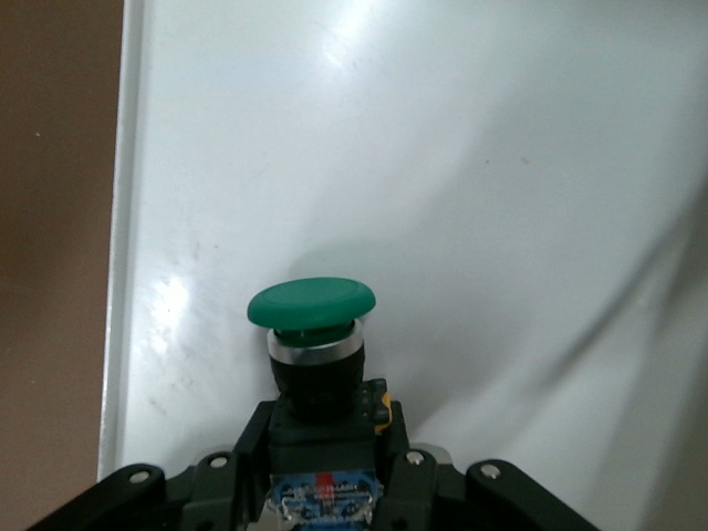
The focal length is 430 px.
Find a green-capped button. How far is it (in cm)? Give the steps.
Location: (303, 304)
Opposite edges: (247, 310), (375, 301)
Size in pixels = sqrt((375 - 247)**2 + (310 - 301)**2) = 128 px
Physical size ~ 4.0 cm
Depth = focal length * physical size / size in pixels = 430 * 4.0 / 128 = 13.4 cm
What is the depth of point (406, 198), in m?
0.158
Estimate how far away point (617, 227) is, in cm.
16.0
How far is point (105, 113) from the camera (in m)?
0.217
